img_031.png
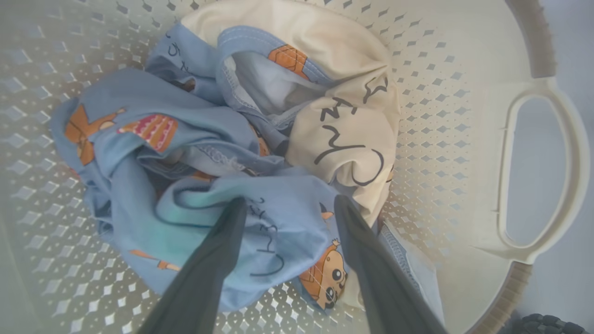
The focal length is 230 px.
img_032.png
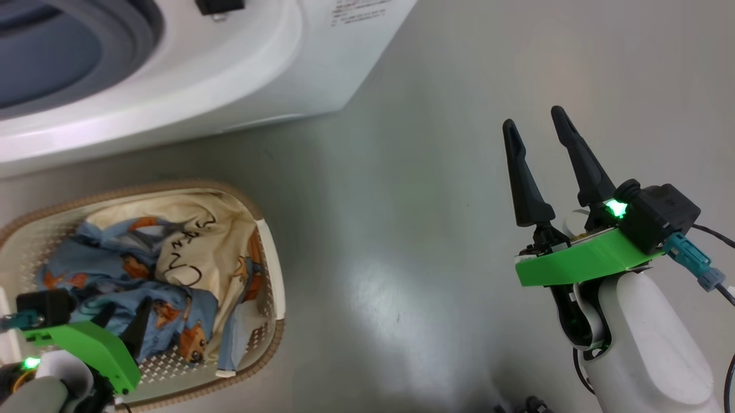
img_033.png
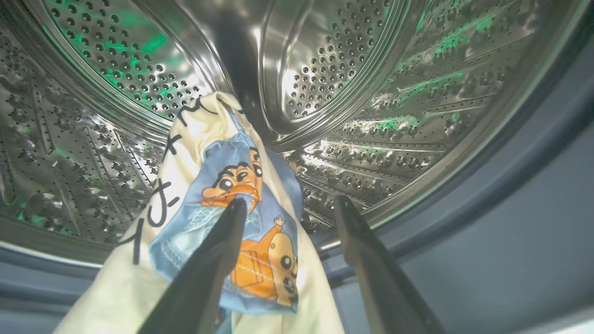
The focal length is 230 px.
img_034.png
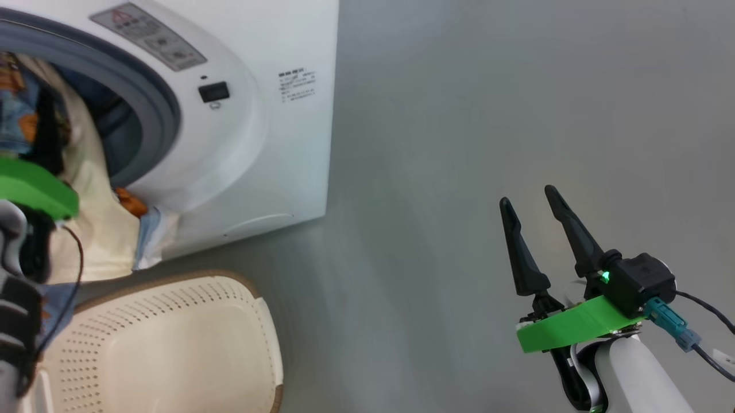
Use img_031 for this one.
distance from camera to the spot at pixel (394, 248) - 200 mm
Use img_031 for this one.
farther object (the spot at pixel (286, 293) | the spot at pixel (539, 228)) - the spot at pixel (286, 293)
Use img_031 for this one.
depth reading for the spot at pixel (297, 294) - 203 mm
